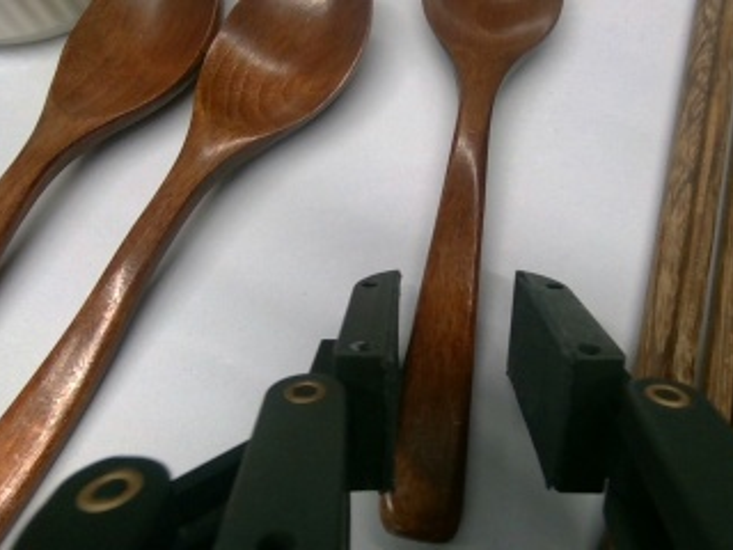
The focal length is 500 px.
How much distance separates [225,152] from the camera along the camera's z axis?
0.129 m

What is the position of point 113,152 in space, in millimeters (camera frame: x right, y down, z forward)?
(-70, -34, 144)

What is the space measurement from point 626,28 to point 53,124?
0.545ft

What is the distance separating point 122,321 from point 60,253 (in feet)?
0.103

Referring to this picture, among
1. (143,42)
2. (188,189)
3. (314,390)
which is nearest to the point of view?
(314,390)

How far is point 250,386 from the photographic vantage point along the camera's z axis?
0.115 metres

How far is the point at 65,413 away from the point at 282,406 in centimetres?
7.3

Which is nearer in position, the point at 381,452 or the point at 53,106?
the point at 381,452

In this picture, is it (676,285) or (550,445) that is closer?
(550,445)

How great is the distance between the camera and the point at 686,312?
108 millimetres

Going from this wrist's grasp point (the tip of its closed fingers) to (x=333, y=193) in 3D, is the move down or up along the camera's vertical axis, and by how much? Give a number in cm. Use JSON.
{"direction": "up", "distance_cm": 2.8}

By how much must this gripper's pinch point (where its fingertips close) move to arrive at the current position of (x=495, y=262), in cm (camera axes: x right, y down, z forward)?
(1.4, -1.0, 1.0)

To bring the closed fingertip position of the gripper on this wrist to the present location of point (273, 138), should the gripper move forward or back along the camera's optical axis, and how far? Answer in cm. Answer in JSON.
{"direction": "forward", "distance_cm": 2.2}

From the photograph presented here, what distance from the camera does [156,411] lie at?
4.51 inches

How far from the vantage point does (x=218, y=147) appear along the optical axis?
0.426 ft

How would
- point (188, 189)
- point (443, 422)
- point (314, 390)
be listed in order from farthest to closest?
point (188, 189) → point (443, 422) → point (314, 390)

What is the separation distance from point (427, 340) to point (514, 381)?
2.1 centimetres

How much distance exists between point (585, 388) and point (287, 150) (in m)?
0.103

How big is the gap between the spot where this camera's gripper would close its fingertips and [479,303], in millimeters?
11

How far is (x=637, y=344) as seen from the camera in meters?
0.111

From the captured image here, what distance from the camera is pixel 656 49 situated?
0.470ft

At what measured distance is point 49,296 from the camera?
12.8cm

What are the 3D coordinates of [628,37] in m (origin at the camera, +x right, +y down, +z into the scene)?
(0.081, -0.073, 0.146)

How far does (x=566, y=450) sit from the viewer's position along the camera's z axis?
6.9 cm

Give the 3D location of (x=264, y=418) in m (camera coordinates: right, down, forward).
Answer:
(-0.012, 0.018, 0.062)

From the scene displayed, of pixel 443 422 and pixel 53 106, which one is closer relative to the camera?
pixel 443 422

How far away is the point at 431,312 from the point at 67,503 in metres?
0.076
